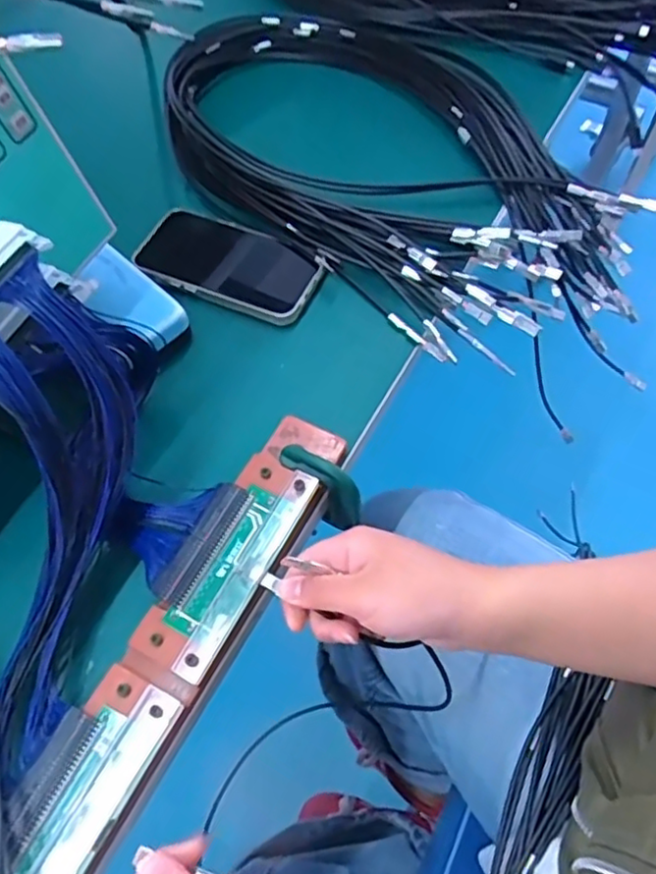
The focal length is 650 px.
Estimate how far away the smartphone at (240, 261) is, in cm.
53.0
